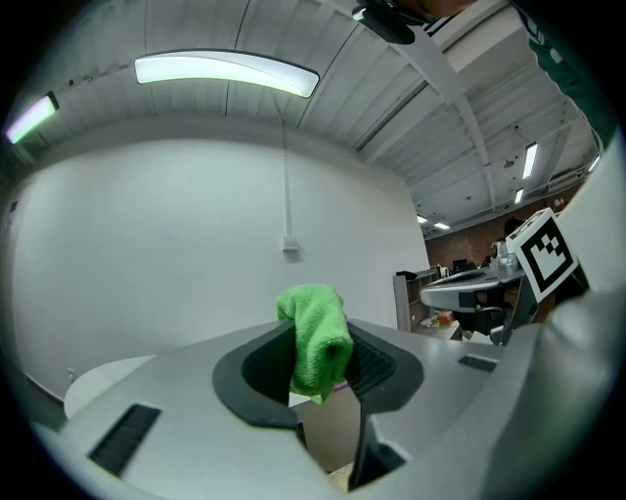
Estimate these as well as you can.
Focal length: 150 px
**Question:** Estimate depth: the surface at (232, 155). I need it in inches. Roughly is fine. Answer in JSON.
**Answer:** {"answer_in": 34}

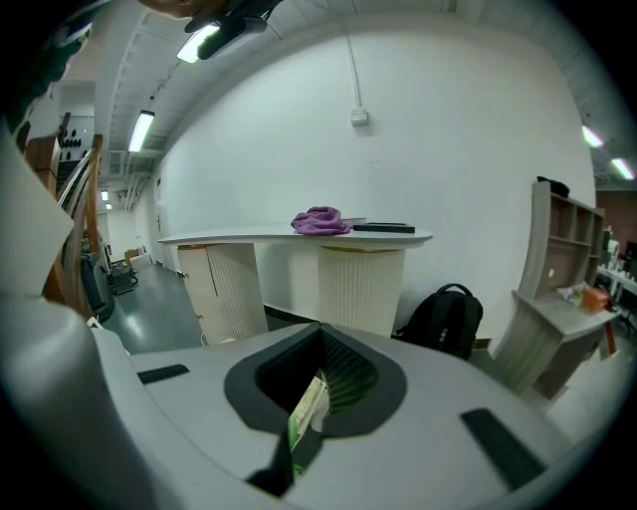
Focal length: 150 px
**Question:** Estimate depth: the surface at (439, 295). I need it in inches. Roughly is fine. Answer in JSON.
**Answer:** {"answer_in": 21}

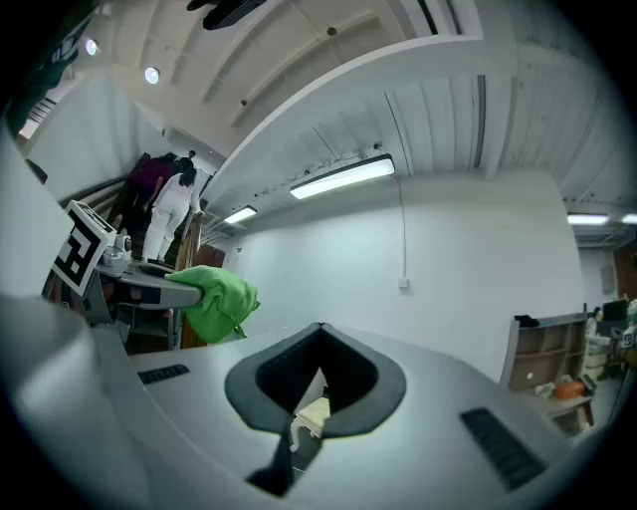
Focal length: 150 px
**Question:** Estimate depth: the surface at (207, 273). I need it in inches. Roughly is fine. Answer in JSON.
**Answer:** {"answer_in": 7}

